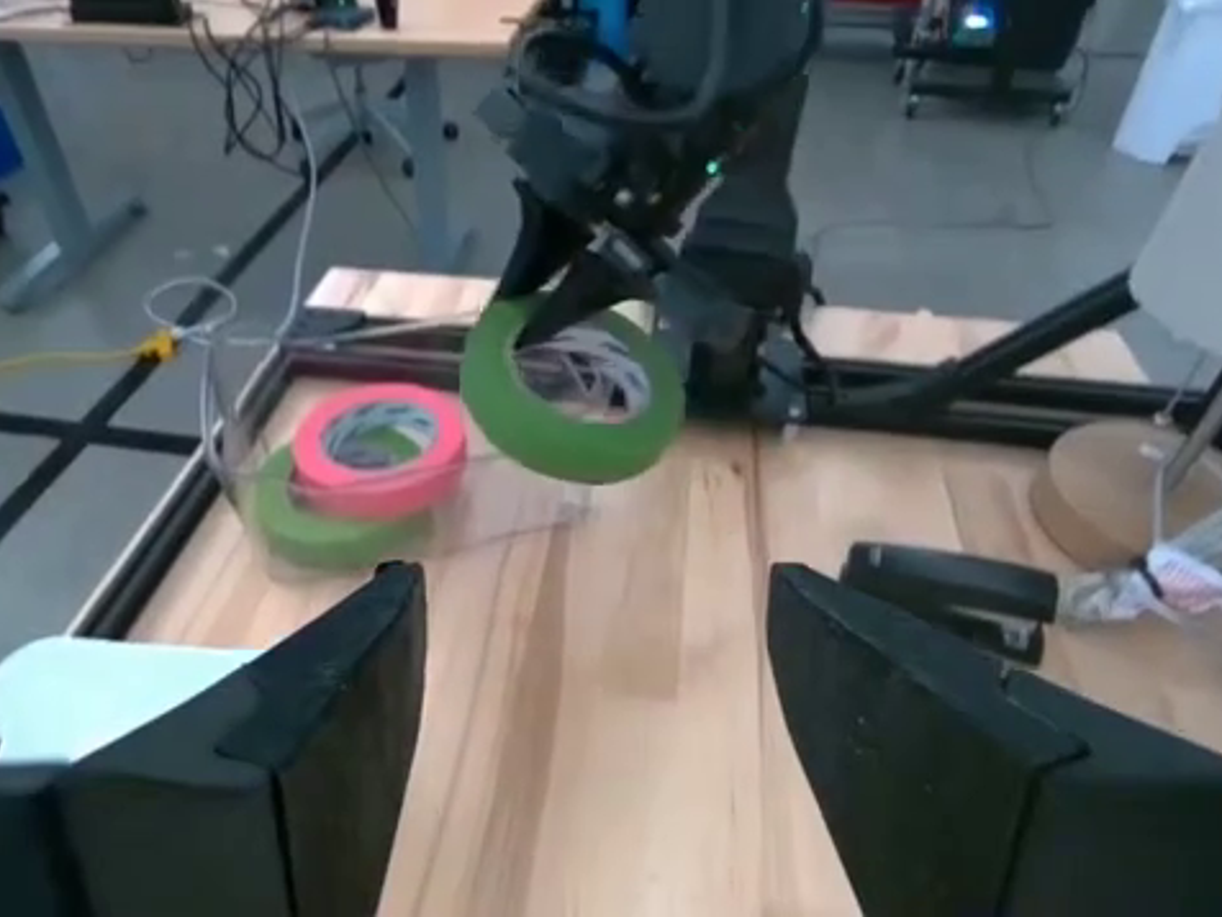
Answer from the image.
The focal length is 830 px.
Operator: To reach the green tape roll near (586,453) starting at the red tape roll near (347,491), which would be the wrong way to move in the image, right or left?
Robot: Left.
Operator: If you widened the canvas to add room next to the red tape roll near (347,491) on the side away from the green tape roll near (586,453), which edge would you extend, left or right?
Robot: Left.
